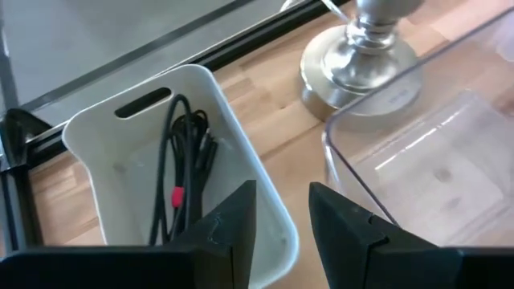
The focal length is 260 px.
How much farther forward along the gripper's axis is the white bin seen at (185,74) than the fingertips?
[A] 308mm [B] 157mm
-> B
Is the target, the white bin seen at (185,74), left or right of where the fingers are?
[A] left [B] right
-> A
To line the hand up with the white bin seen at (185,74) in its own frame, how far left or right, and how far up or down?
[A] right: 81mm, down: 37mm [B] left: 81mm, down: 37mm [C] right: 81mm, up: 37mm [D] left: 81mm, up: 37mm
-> D
